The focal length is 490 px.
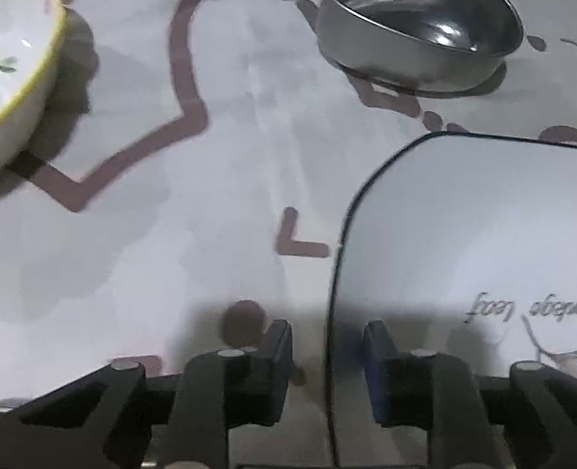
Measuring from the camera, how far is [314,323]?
0.189 metres

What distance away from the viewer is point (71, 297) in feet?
0.581

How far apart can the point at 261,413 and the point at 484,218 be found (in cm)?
13.2

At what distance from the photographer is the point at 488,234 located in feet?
0.623

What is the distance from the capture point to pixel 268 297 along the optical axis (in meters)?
0.191

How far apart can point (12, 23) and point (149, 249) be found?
6.40 inches

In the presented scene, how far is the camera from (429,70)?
0.236m

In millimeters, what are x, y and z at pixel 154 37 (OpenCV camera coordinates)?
(-74, -105, 242)

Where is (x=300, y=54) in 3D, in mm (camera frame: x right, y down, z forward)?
(5, -97, 252)

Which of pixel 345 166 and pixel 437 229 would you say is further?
pixel 345 166

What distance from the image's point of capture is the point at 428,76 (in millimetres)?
242

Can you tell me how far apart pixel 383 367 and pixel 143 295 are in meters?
0.109

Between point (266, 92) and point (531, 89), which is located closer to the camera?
point (266, 92)

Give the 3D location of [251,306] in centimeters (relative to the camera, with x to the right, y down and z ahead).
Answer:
(-1.4, 2.8, 18.8)

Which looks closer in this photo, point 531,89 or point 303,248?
point 303,248

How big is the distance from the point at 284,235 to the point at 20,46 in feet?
0.600

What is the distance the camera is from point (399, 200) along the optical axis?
177mm

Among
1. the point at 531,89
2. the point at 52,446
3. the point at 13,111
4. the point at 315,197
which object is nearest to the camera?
the point at 52,446

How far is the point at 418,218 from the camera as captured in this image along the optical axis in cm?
18.1

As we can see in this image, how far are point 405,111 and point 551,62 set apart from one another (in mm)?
149

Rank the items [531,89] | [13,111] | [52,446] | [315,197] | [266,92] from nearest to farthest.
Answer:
[52,446]
[13,111]
[315,197]
[266,92]
[531,89]

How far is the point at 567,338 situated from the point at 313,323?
11.4cm

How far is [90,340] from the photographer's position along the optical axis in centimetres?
17.1
